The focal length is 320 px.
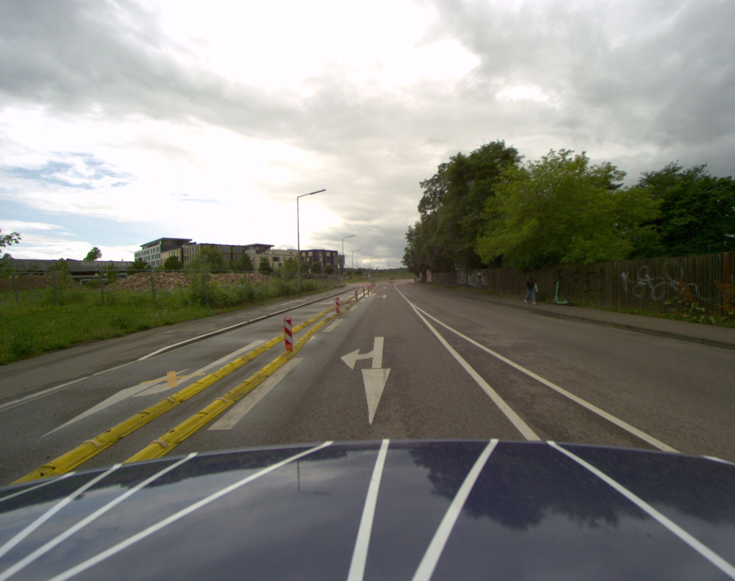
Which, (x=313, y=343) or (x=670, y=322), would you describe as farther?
(x=670, y=322)

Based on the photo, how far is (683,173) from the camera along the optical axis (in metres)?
47.2

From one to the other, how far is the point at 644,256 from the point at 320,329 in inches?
1959

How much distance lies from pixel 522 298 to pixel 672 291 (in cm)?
933

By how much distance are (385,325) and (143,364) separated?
6.63 metres

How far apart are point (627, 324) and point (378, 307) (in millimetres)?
11160

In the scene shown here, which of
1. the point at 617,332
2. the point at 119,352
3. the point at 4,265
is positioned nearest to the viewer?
the point at 119,352

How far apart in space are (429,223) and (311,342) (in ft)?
85.5

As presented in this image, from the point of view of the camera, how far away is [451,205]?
30.7 metres

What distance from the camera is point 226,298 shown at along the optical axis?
16.3 metres

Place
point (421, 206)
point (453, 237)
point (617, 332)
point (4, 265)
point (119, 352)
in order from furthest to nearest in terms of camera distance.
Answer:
point (421, 206) → point (453, 237) → point (4, 265) → point (617, 332) → point (119, 352)

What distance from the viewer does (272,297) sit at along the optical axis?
73.3 ft

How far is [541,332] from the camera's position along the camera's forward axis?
9.40 meters

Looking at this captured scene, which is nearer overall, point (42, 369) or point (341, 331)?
point (42, 369)

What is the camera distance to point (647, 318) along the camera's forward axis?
10.7 m

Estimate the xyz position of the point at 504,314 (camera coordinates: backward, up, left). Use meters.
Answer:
(-14.17, -1.06, -6.22)

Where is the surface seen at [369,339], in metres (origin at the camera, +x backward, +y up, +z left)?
(-8.65, -1.31, -0.08)

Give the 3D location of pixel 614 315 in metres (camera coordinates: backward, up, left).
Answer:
(-11.90, -0.97, -9.62)

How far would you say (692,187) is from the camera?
45.9 metres

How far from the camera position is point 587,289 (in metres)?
14.2

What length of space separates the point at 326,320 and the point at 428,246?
24330mm

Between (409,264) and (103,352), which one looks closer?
(103,352)

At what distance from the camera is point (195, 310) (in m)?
13.8
